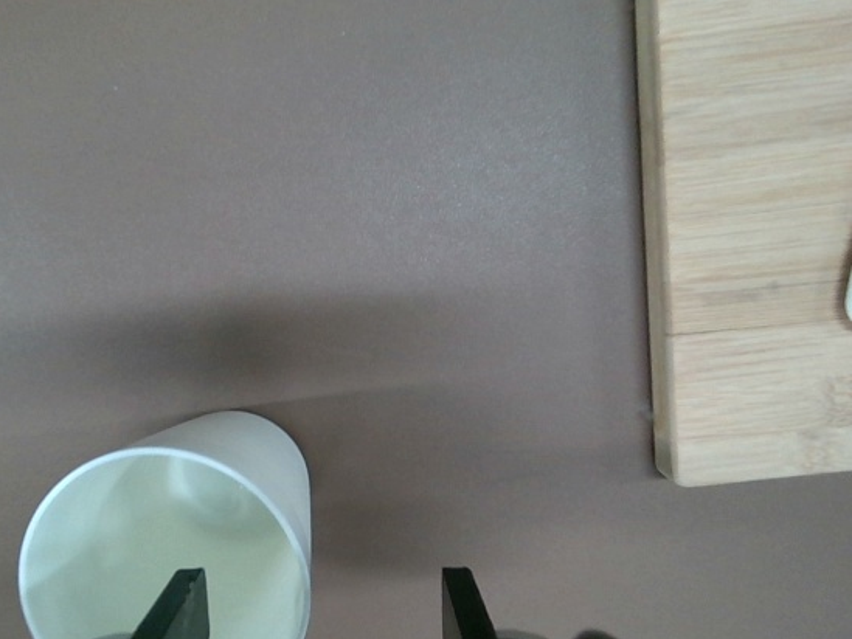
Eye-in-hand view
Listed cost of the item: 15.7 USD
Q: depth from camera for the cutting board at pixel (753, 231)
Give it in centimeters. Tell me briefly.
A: Close to 19.4 cm.
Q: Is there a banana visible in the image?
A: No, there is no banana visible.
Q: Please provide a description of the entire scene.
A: A white, cup-like container with an open top appears at the lower left of a plain greyish-brown surface, and part of a light wooden board is visible at the upper right. Dark gripper fingers extend into view from the bottom edge, and soft shadows fall across the surface.
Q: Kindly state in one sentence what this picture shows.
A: The picture shows a white, open-topped container and part of a light wooden board on a greyish-brown surface, with dark gripper fingers at the bottom edge.
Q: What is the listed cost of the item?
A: 15.7 USD
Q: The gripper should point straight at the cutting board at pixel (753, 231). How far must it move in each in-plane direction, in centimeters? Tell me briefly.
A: 14.0 cm to the right and 10.2 cm up, roughly.
